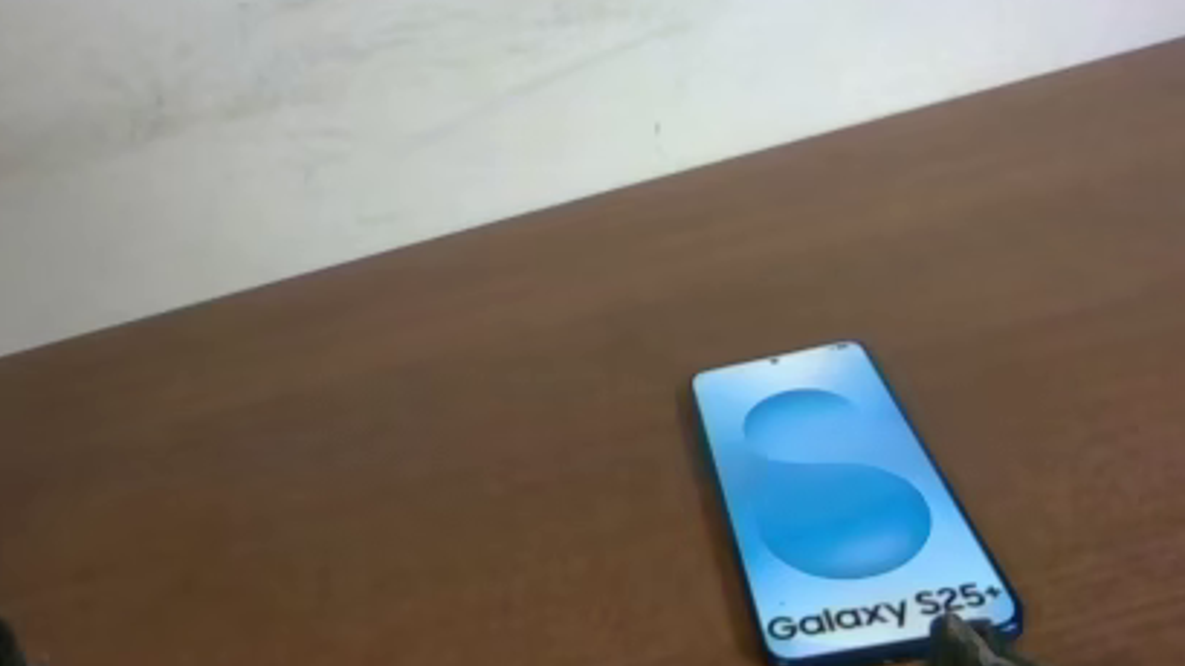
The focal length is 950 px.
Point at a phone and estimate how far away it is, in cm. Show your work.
Location: (867, 560)
Edge pixels: (734, 537), (944, 480)
Size in pixels = √((944 - 734)² + (537 - 480)²) = 218 px
Actual size ≈ 7.4 cm
Depth = focal length × actual size / size in pixels = 950 × 7.4 / 218 = 32.2 cm
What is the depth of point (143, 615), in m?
0.385
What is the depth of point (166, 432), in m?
0.506
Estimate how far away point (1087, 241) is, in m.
0.437
